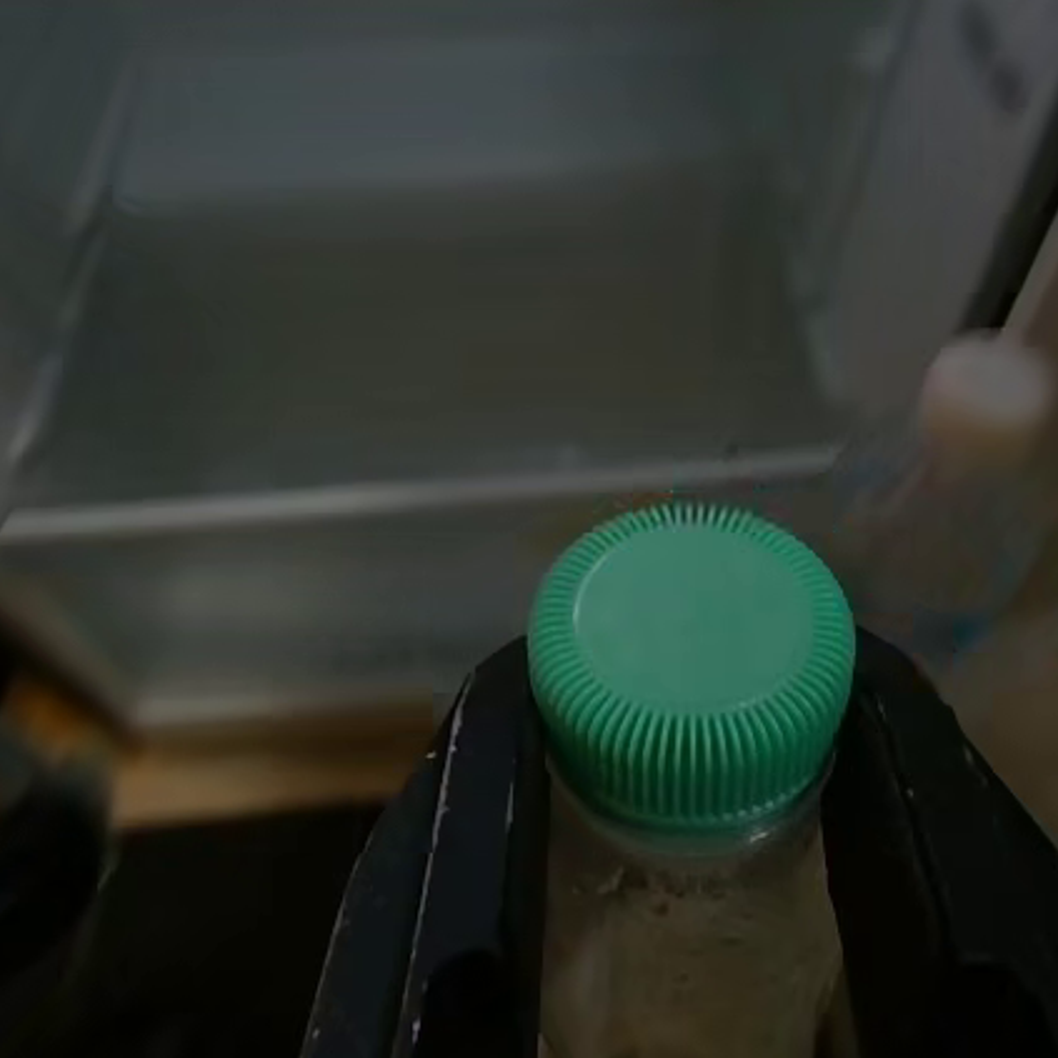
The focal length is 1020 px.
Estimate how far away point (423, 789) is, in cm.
7.9
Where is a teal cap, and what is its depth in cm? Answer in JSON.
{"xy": [694, 666], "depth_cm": 8.4}
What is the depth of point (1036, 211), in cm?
32.6
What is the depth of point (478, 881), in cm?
6.9
